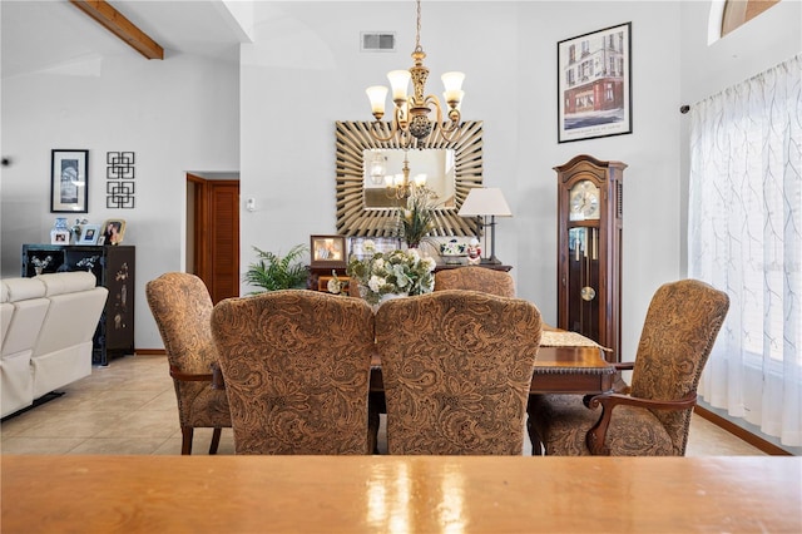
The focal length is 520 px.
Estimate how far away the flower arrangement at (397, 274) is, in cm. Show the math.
Opposite edges: (347, 266), (436, 265)
Real span ≈ 38.4 cm
Apparent span = √((436 − 347)² + (266 − 265)²) = 89 px
Depth = focal length × real span ÷ apparent span = 520 × 38.4 ÷ 89 = 224.4 cm
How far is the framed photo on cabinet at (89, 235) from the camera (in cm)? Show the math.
Opposite edges: (79, 235), (100, 235)
Real span ≈ 21.7 cm
Apparent span = 100 − 79 = 21 px
Depth = focal length × real span ÷ apparent span = 520 × 21.7 ÷ 21 = 537.3 cm
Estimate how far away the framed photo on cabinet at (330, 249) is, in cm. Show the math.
Opposite edges: (309, 251), (346, 251)
Real span ≈ 33.4 cm
Apparent span = 346 − 309 = 37 px
Depth = focal length × real span ÷ apparent span = 520 × 33.4 ÷ 37 = 469.4 cm
